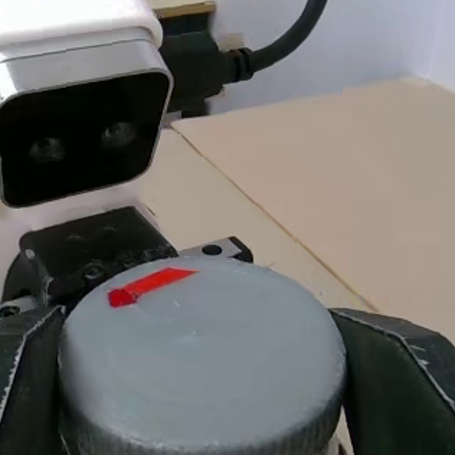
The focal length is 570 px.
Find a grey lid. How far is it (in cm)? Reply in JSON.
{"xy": [202, 386], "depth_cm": 8.3}
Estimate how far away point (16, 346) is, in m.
0.079
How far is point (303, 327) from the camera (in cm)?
9.4
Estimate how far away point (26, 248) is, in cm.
15.0
